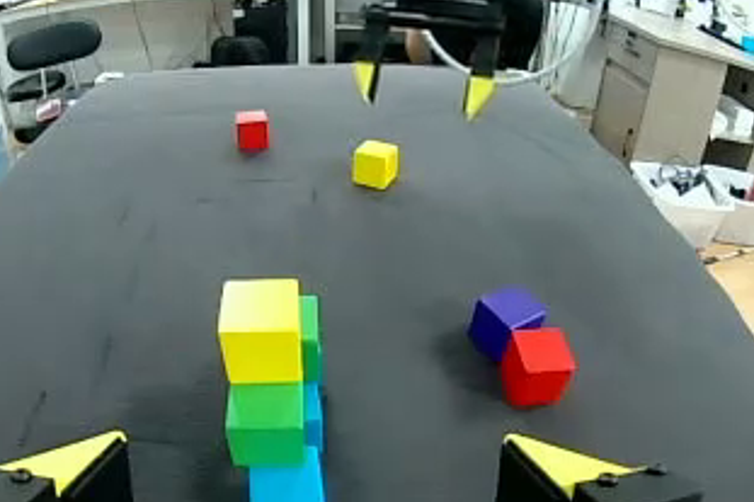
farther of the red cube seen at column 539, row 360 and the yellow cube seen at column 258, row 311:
the red cube
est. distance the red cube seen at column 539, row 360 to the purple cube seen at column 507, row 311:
38 millimeters
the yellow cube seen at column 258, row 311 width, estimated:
30 millimeters
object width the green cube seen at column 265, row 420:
30 millimeters
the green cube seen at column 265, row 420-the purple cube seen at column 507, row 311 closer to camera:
the green cube
